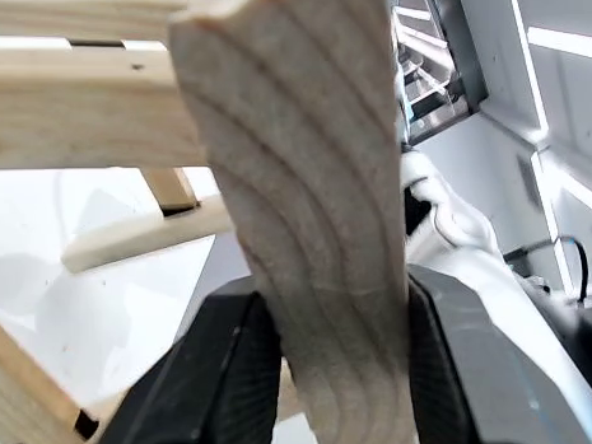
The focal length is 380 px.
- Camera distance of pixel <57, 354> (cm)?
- Estimated at 30.4 cm.
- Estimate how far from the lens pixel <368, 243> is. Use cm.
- Somewhere near 6.8 cm.
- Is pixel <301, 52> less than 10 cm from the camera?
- Yes
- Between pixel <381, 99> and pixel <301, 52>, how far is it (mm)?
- That's roughly 14 mm.
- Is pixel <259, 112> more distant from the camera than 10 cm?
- No
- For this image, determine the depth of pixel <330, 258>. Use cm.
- Pixel <330, 258> sits about 7.0 cm away.
